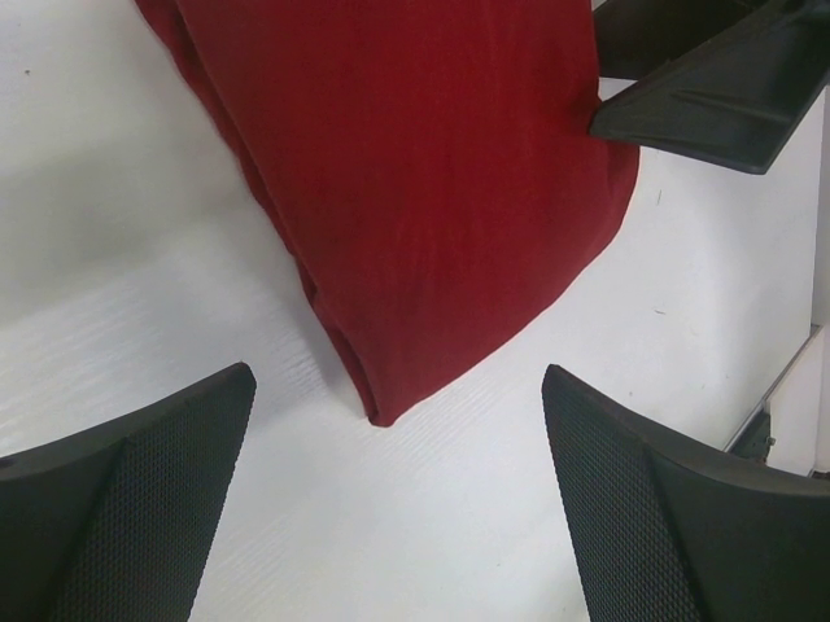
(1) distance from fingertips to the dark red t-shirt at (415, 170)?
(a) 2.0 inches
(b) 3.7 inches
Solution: b
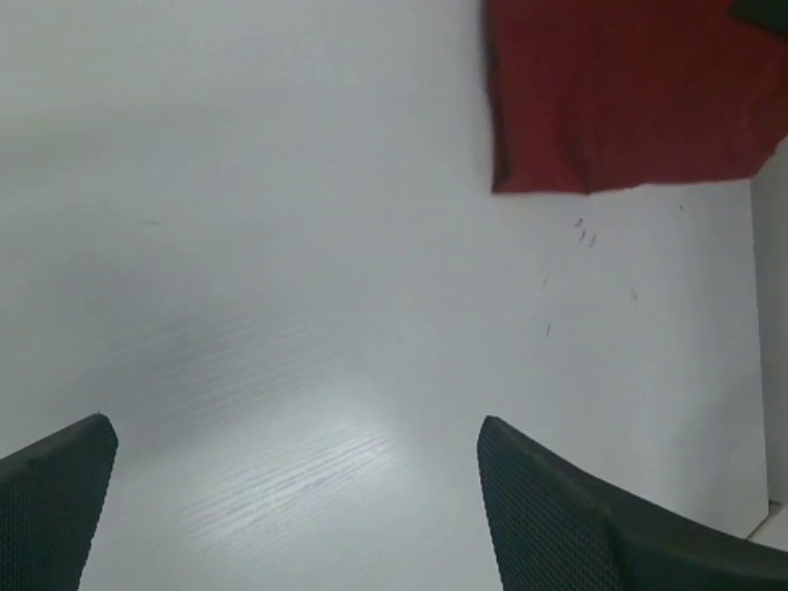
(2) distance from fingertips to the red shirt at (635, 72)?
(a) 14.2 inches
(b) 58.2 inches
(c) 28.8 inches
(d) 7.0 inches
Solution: a
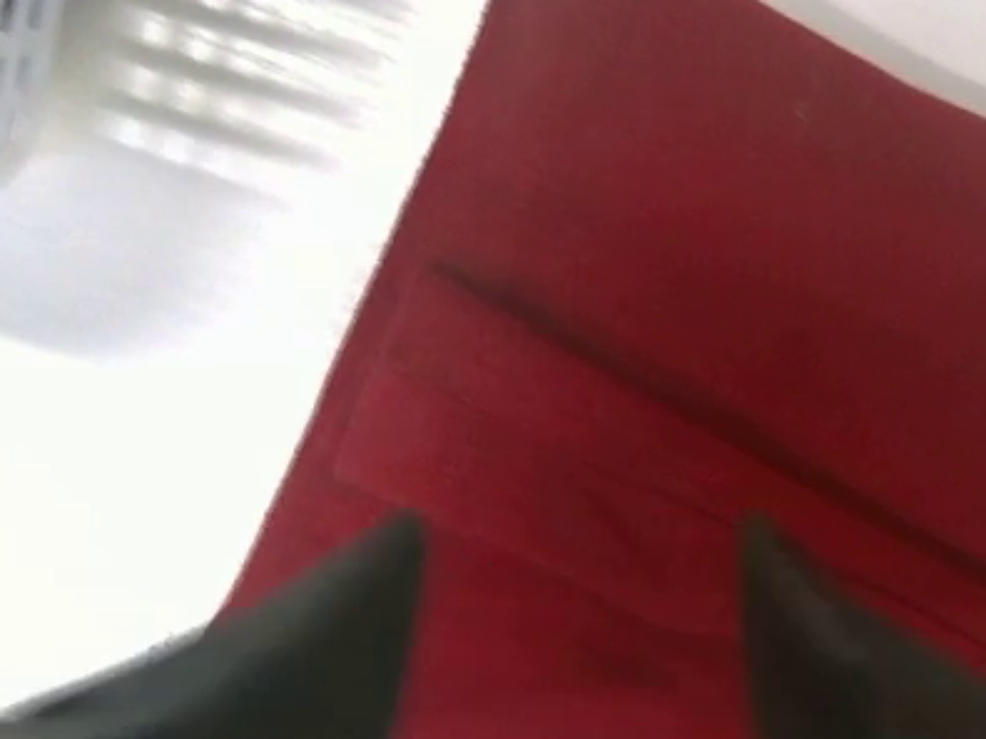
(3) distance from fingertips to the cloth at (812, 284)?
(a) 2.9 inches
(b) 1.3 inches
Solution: a
